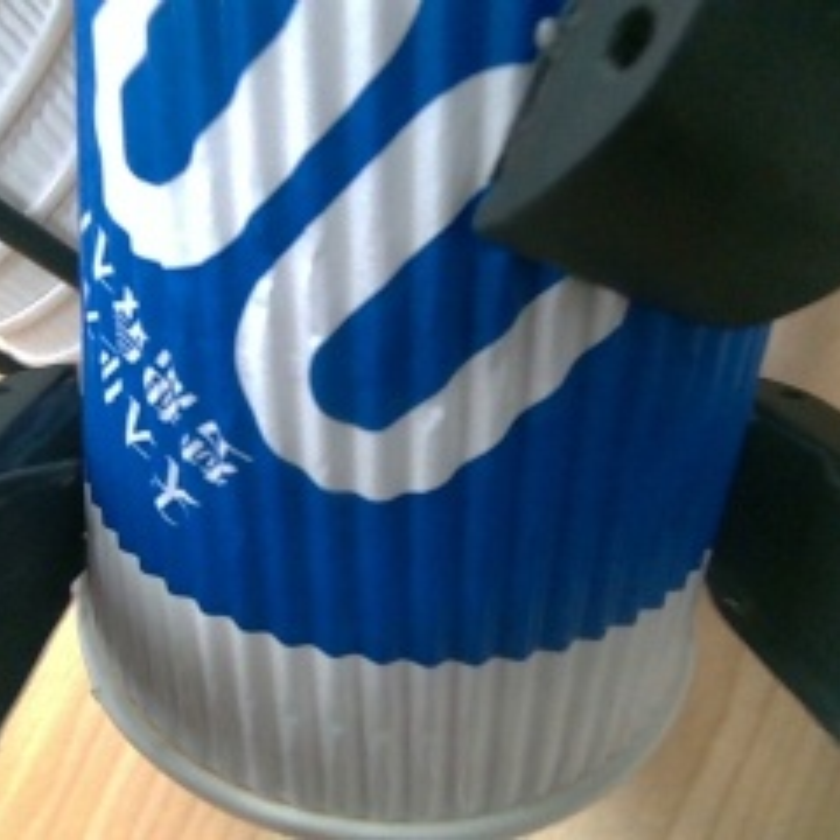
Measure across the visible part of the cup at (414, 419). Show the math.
Real size ~ 6.4 cm
Edge pixels: (85, 419), (747, 419)
Size in pixels = 747 - 85 = 662 px
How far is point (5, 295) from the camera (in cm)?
15.7
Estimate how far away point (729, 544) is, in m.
0.091
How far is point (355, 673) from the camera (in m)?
0.070
